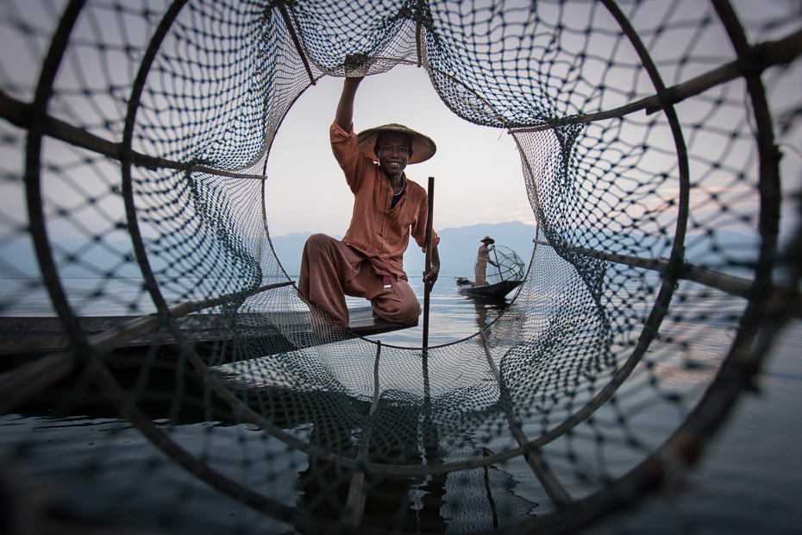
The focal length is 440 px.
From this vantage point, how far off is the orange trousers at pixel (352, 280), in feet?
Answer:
8.0
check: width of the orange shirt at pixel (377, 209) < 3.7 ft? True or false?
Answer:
True.
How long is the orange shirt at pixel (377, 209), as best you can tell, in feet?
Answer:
3.3
